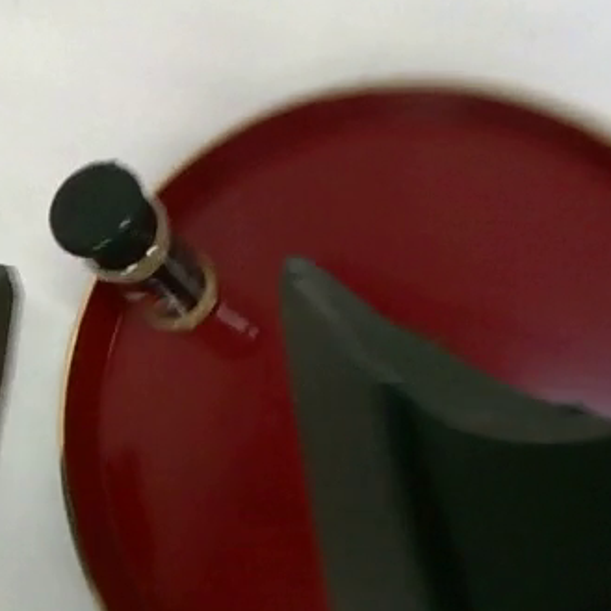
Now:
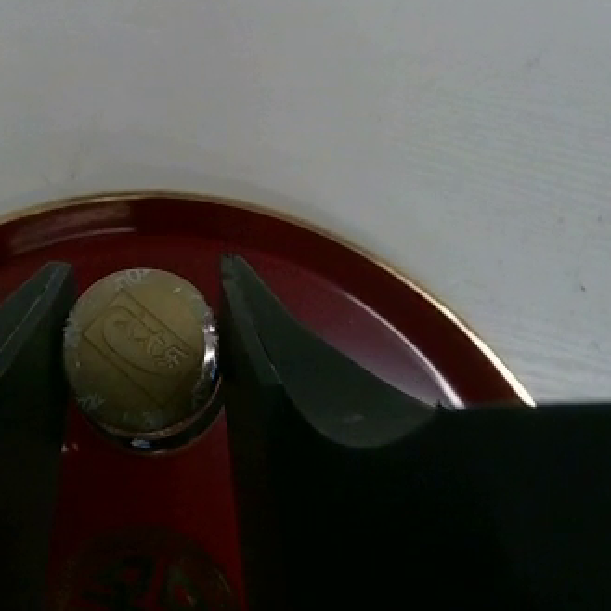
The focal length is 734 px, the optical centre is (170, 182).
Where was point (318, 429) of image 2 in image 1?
on the gripper
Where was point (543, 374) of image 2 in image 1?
out of view
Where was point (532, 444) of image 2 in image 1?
on the gripper
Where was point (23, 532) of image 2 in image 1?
on the gripper
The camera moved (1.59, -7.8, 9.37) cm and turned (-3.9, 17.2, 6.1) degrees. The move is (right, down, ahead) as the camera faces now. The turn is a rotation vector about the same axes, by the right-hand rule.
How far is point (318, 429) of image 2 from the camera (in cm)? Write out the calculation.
In image 1: it moves with the camera, so can't triangulate
Estimated depth ~ 6.5 cm
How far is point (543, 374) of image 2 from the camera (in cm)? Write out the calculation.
In image 1: out of view, so can't triangulate
Estimated depth ~ 26.3 cm
